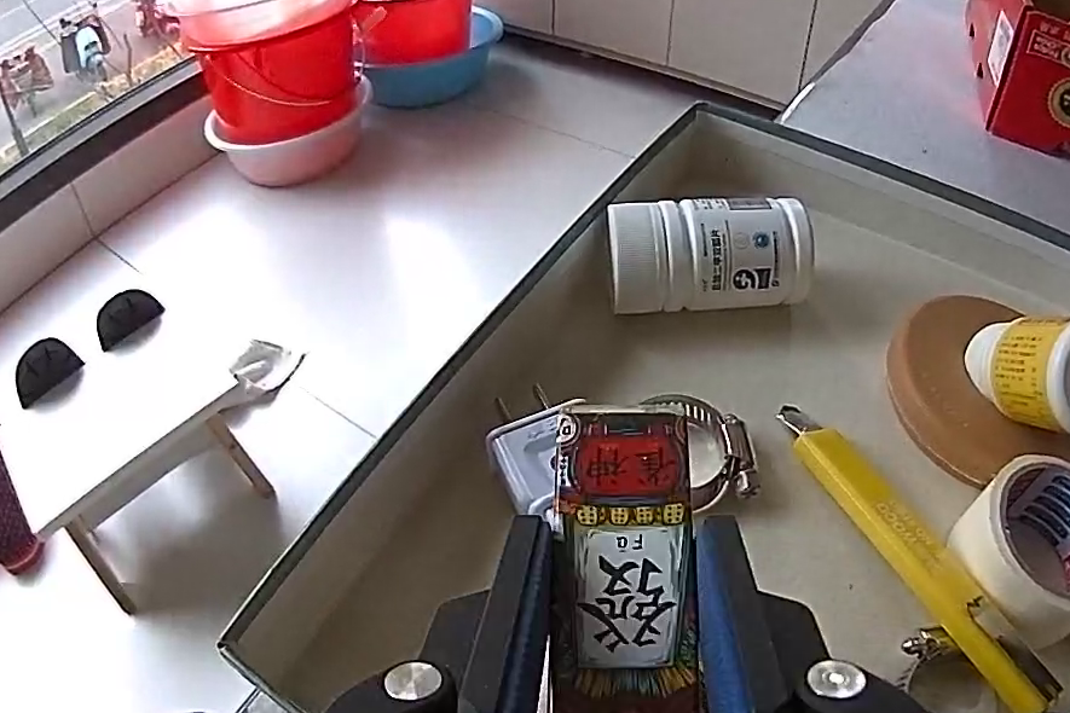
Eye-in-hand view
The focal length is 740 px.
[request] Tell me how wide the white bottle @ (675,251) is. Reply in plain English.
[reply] The real width of the white bottle @ (675,251) is roughly 1.4 inches.
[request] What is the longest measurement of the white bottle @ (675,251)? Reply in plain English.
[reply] In real life, the white bottle @ (675,251) is about 2.7 inches long.
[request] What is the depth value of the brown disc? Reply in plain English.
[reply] In this image, the depth of the brown disc is roughly 8.6 inches.
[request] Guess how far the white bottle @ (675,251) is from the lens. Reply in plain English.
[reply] The picture puts the white bottle @ (675,251) at a depth of 9.4 inches.
